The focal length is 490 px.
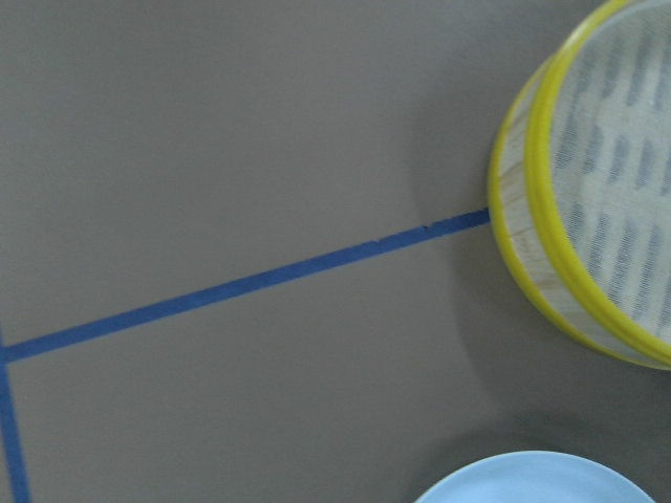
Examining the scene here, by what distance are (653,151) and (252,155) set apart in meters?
0.234

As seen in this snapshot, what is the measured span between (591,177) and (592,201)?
0.55 inches

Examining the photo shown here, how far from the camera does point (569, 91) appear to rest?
0.276 meters

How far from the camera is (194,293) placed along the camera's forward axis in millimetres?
288

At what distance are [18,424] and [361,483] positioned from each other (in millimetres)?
198

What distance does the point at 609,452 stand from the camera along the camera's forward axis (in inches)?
11.26

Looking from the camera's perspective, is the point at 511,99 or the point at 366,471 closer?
the point at 366,471

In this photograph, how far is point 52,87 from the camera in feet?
0.982

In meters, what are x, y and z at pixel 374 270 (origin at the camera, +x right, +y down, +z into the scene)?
(0.023, 0.010, 0.293)

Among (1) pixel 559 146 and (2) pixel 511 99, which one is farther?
(2) pixel 511 99

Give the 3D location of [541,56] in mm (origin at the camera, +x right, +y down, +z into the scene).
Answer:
(132, -127, 312)

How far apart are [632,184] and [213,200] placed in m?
0.243

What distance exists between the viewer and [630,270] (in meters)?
0.268

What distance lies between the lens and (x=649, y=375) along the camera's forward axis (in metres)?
0.292

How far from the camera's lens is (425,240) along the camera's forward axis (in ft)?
0.972

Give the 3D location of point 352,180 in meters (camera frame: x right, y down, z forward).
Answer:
(0.010, -0.045, 0.299)

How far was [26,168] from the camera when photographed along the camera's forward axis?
0.293 metres

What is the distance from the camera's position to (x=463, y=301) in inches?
11.56

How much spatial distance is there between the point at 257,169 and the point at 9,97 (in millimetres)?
158

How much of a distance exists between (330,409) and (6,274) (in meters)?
0.206
